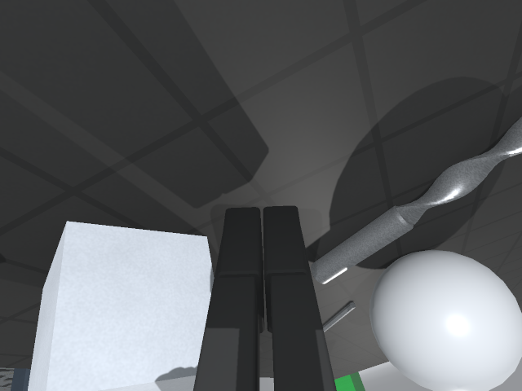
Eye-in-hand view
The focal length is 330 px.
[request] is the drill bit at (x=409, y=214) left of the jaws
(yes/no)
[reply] no
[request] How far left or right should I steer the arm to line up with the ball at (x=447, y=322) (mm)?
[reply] 76 mm to the right, more or less.
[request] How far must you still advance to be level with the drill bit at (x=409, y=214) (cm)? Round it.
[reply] Close to 2 cm.
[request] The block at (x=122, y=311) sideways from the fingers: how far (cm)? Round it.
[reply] That's 4 cm to the left.
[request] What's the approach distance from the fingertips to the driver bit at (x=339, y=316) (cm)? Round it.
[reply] 7 cm ahead.
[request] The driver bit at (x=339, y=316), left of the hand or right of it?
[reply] It's right for the driver bit at (x=339, y=316).
